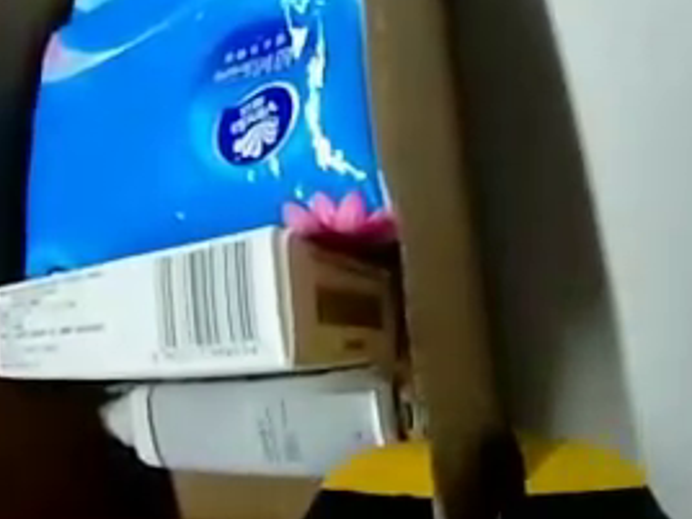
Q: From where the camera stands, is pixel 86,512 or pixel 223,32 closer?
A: pixel 223,32
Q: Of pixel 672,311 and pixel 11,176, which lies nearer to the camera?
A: pixel 672,311
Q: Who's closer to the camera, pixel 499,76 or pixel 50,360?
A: pixel 50,360
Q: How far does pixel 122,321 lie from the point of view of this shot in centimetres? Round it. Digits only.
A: 12
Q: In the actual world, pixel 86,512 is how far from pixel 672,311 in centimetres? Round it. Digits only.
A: 21
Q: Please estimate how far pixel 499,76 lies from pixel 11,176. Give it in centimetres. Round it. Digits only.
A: 17
